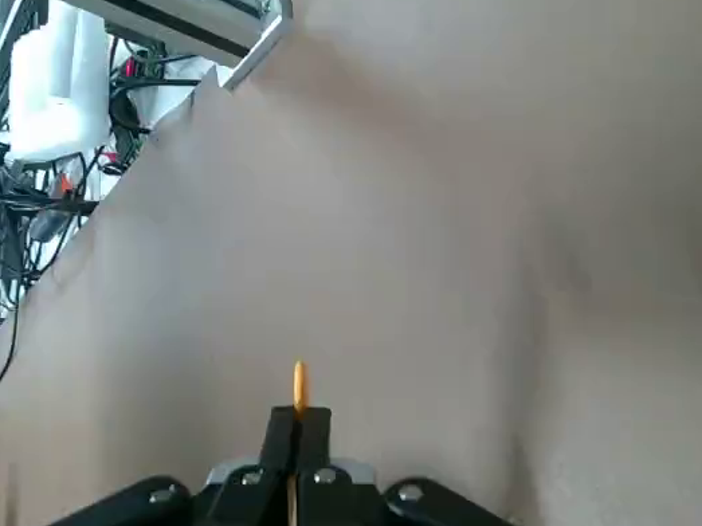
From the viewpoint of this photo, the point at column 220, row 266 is 14.9 inches away.
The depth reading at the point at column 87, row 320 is 22.2 inches.
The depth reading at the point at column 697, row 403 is 6.7 inches.
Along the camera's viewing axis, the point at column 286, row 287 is 12.7 inches out.
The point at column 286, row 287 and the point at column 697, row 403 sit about 8.5 inches from each other.
